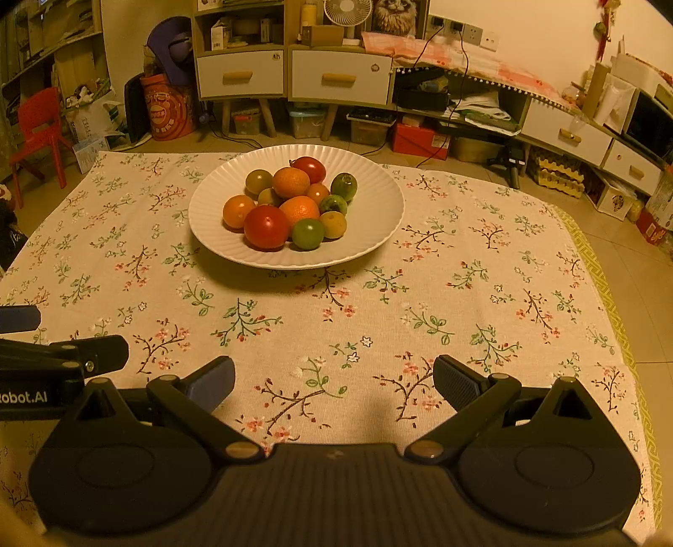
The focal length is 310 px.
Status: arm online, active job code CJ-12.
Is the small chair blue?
No, the small chair is red.

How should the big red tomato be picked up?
Grip it gently around its sides so the skin isn't bruised or split.

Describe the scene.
A white plate of red, orange and green round produce sits on a table covered with a floral cloth. Dark gripper parts reach in from the bottom edge. Behind the table are white drawers, a small fan, a red chair and assorted household clutter.

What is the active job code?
CJ-12

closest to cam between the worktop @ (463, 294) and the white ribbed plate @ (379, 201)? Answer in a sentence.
The worktop is closer to the camera.

